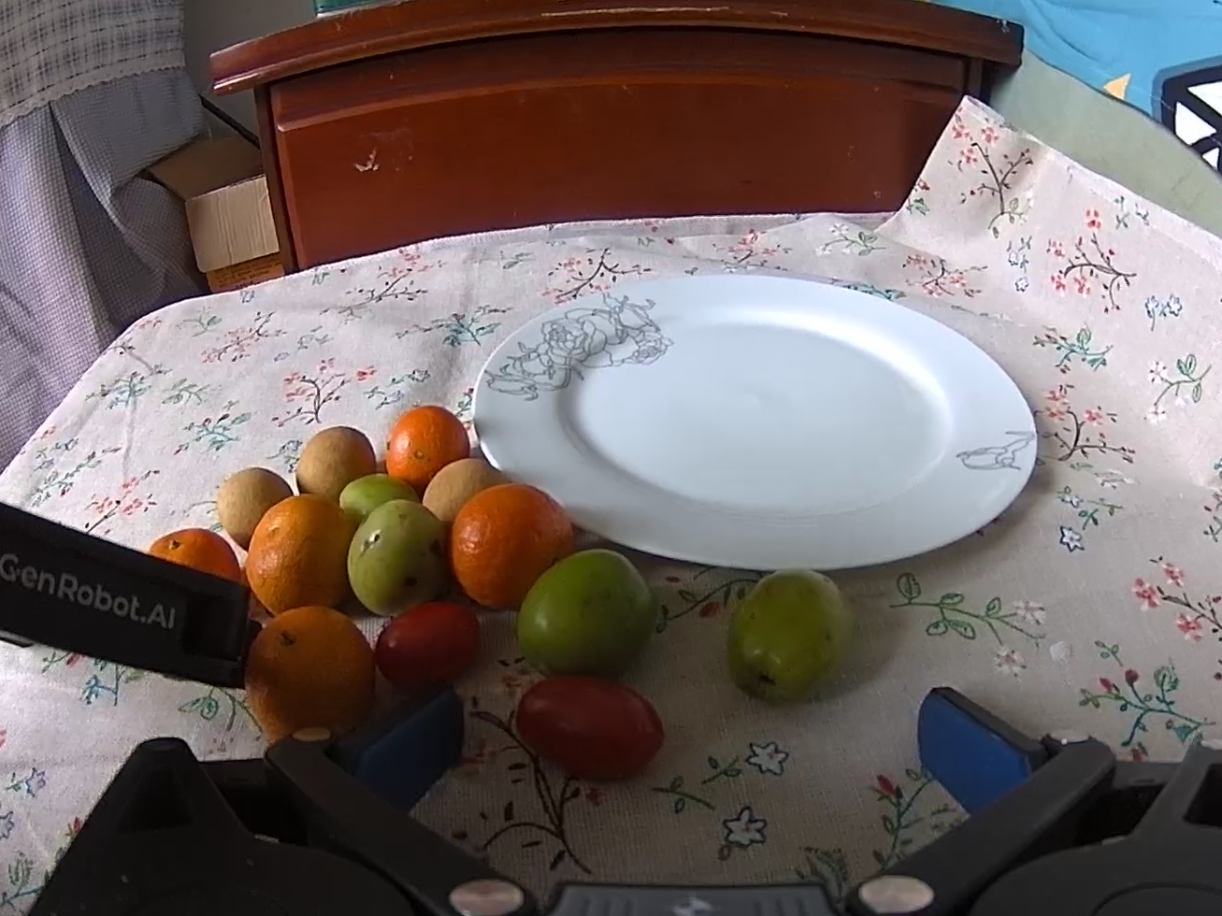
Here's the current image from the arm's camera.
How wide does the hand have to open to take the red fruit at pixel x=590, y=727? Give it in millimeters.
30
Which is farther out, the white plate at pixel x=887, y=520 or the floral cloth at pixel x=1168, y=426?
floral cloth
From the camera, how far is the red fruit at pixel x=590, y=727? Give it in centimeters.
13.6
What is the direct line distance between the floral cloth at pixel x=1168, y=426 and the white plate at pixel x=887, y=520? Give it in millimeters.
172
